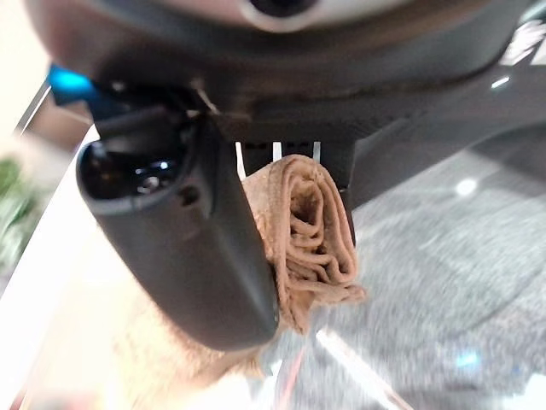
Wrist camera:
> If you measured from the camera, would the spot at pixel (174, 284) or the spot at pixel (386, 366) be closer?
The spot at pixel (174, 284) is closer to the camera.
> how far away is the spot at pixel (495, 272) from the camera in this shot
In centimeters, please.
That's 12.5 centimeters.
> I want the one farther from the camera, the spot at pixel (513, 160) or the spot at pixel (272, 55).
The spot at pixel (513, 160) sits farther back.
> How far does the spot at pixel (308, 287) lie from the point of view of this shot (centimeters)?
It's 9.8 centimeters away.
